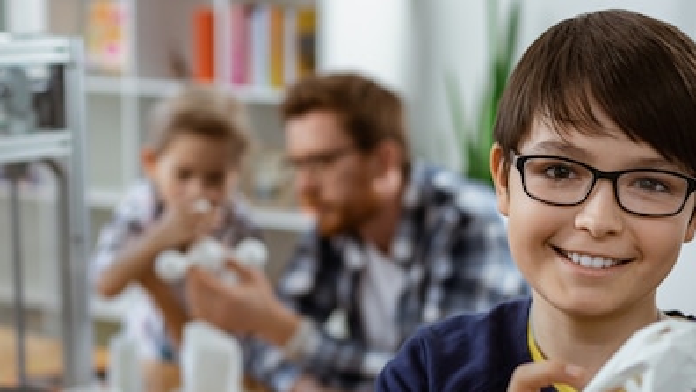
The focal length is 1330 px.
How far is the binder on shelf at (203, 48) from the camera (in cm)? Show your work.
Endpoints: (202, 6), (204, 82)
Real size ~ 23.6 cm
Apparent size = sqrt((204 - 202)**2 + (82 - 6)**2) = 76 px
Distance from the camera = focal length * real size / apparent size = 1330 * 23.6 / 76 = 413.0 cm
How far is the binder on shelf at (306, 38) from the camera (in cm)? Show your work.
Endpoints: (305, 6), (305, 76)
Real size ~ 20.7 cm
Apparent size = 76 - 6 = 70 px
Distance from the camera = focal length * real size / apparent size = 1330 * 20.7 / 70 = 393.3 cm
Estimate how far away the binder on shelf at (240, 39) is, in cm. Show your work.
Endpoints: (240, 3), (240, 84)
Real size ~ 24.7 cm
Apparent size = 84 - 3 = 81 px
Distance from the camera = focal length * real size / apparent size = 1330 * 24.7 / 81 = 405.6 cm
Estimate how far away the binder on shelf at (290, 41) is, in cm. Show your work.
Endpoints: (289, 7), (291, 83)
Real size ~ 22.6 cm
Apparent size = sqrt((291 - 289)**2 + (83 - 7)**2) = 76 px
Distance from the camera = focal length * real size / apparent size = 1330 * 22.6 / 76 = 395.5 cm
